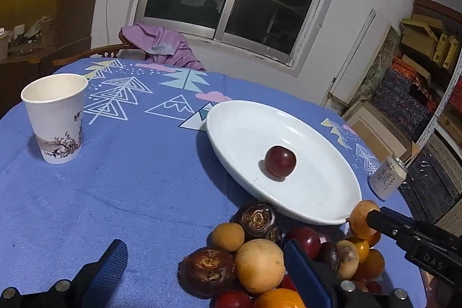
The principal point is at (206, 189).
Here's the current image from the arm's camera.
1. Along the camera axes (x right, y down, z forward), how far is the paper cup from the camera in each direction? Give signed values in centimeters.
[-14.2, -6.8, 13.9]
